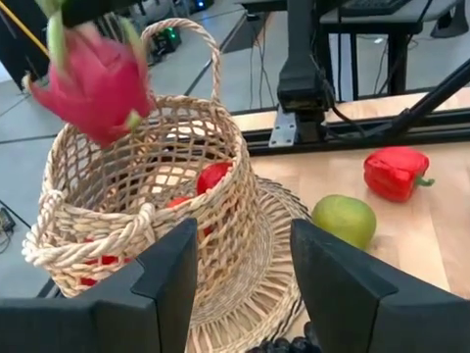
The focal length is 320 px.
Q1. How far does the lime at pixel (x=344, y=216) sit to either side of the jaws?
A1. right by 15 cm

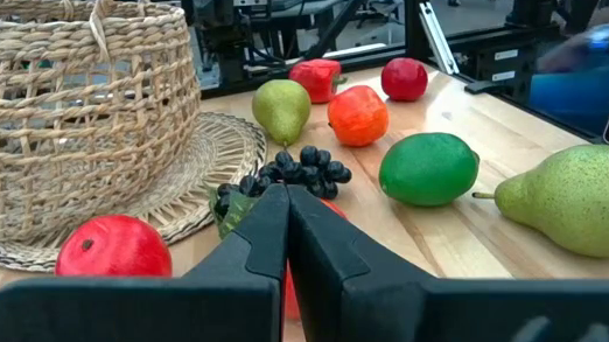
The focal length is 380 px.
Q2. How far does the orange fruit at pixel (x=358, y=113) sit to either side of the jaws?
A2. right by 11 cm

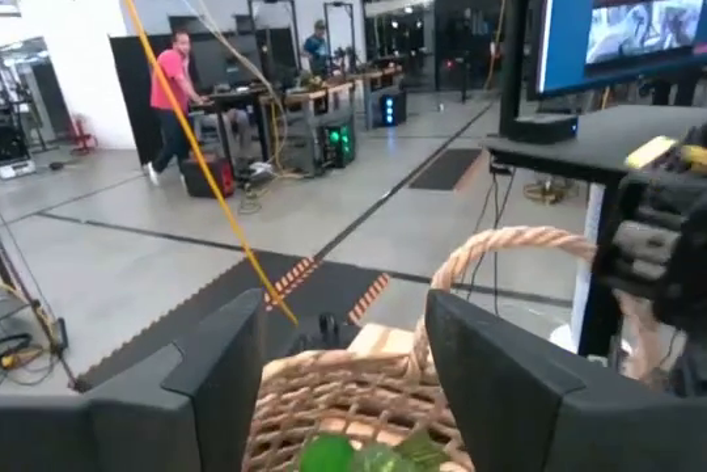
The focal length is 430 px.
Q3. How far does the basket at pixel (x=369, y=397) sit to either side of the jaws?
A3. right by 3 cm

